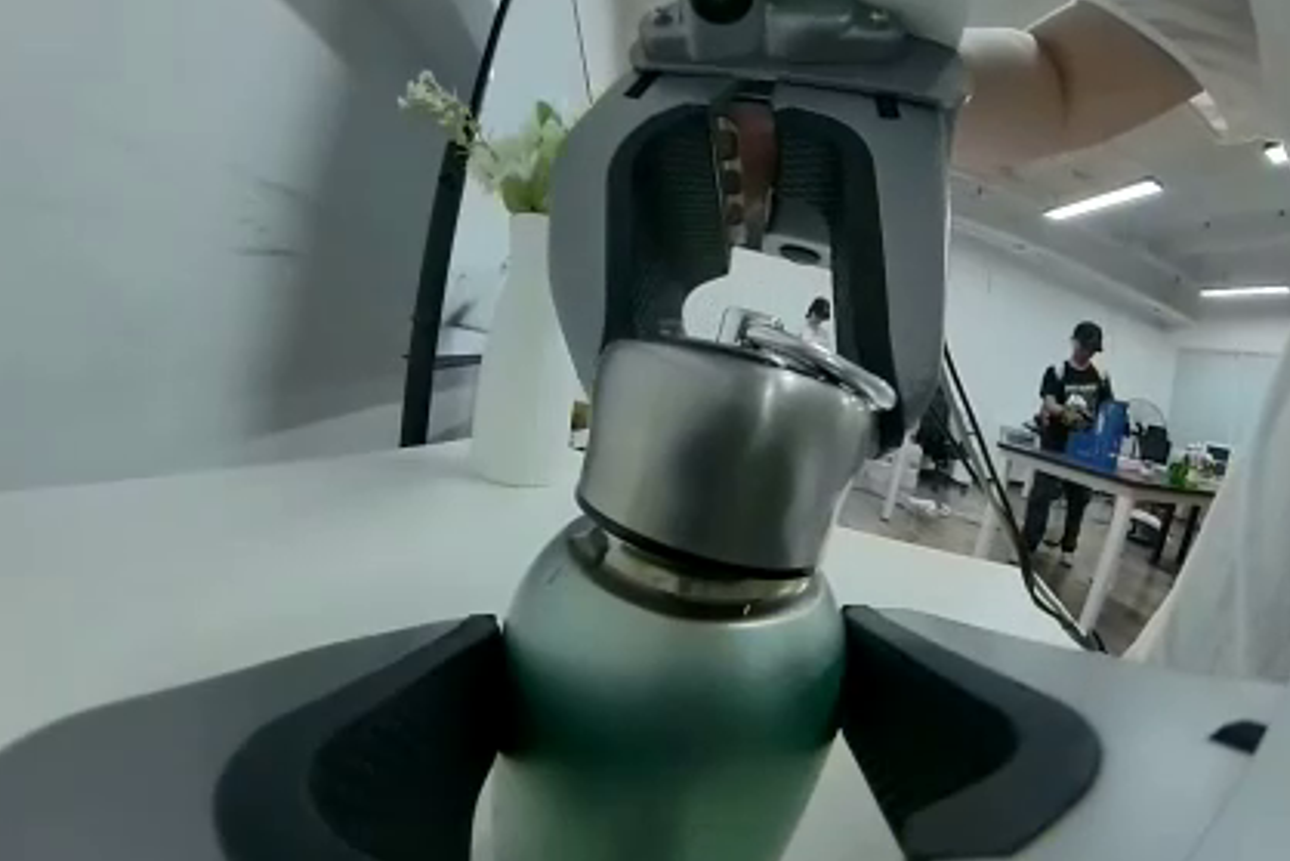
The breadth of the silver lid is about 0.051 metres.
Measured in 3D, the distance from the silver lid at (723, 442) to the green bottle at (661, 779) is 0.069 metres.
From the lens, the green bottle is about 0.075 metres away.
